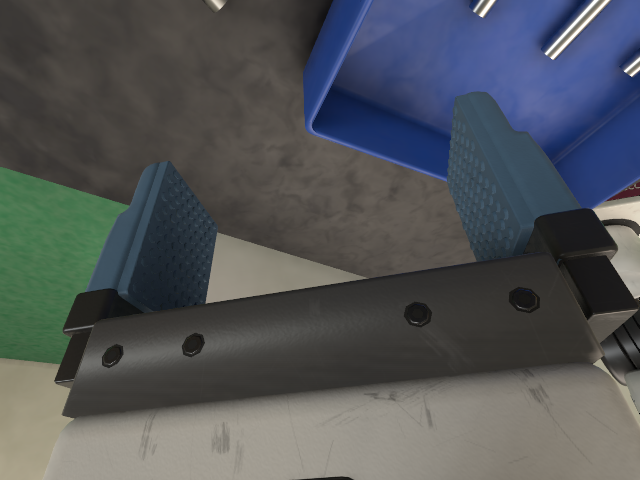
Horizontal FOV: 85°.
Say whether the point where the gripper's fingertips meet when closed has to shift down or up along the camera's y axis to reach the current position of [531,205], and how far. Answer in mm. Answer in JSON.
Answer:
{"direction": "down", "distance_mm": 17}

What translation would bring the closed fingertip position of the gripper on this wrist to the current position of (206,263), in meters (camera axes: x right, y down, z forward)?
(-0.042, 0.034, 0.004)

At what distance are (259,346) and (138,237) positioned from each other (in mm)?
58

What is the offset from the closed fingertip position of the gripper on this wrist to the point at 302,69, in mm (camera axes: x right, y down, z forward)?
(-16, -144, 219)

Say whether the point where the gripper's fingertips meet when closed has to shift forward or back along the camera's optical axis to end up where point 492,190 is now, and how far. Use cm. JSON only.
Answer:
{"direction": "back", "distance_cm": 4.2}

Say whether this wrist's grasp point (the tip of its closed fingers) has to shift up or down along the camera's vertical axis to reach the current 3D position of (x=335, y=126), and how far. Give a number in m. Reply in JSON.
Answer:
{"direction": "up", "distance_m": 0.077}

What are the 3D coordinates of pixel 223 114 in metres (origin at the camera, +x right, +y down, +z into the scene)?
(-0.105, -0.137, 0.383)

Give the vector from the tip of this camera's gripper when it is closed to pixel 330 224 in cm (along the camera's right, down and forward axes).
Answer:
(1.8, 0.1, 41.4)

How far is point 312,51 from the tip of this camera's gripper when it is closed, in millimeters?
248

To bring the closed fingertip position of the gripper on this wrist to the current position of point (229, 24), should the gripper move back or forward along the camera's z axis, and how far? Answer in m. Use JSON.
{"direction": "forward", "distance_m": 0.183}

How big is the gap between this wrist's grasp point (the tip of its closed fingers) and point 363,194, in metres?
0.37

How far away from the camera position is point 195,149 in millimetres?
418

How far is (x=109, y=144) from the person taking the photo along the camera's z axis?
406 mm

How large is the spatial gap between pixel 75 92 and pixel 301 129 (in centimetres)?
23.2

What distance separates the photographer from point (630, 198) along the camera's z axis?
723 mm

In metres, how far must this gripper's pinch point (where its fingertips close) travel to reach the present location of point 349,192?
0.36

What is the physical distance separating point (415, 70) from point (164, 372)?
36.3 centimetres

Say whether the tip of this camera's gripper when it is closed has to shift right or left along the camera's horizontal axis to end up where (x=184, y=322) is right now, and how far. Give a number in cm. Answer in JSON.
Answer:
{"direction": "left", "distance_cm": 2.7}

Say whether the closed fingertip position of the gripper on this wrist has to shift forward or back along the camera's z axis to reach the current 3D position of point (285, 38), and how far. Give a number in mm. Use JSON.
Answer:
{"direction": "forward", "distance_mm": 195}

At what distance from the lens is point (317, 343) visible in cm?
6.3
